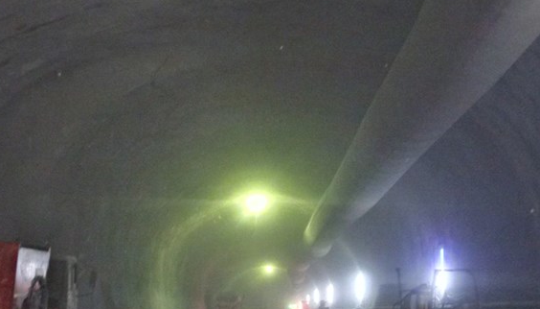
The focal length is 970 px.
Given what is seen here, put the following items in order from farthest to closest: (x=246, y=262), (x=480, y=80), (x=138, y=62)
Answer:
(x=246, y=262)
(x=138, y=62)
(x=480, y=80)

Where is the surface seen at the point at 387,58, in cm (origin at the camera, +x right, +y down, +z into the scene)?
(213, -175, 1777)

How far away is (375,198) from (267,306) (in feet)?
175

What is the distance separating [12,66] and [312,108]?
820 centimetres

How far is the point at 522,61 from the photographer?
50.8 feet

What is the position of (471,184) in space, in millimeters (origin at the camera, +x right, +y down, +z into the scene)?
(4759, 717, 22987)

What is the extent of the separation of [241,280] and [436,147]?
48.5m

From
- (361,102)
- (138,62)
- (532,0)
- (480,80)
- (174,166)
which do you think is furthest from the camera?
(174,166)

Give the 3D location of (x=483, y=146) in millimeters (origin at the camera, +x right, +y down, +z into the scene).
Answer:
(4451, -165, 20386)

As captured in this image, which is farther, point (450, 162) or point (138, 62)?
point (450, 162)

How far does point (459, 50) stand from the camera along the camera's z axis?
1090 cm

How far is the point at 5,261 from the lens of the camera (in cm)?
1506

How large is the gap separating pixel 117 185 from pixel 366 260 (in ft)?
60.0

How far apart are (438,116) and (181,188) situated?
60.3 ft

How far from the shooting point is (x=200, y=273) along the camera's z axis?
56364 millimetres

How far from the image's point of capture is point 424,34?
452 inches

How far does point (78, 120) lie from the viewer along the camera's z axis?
66.4ft

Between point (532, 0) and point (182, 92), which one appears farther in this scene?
point (182, 92)

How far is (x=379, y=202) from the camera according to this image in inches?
1238

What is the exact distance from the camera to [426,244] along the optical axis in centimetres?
2978

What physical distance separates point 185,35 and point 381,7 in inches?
139

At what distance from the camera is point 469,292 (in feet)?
81.8
